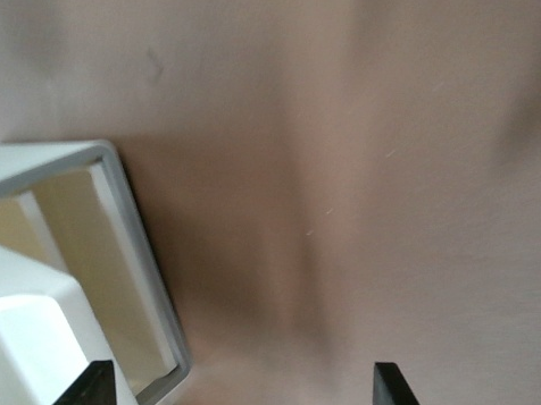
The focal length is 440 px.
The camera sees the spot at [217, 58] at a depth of 29.0 cm.
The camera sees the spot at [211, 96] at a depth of 30.8 cm.
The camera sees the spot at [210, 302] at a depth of 41.8 cm.
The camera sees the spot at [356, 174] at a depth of 25.2 cm.
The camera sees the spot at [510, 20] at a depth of 17.6 cm.
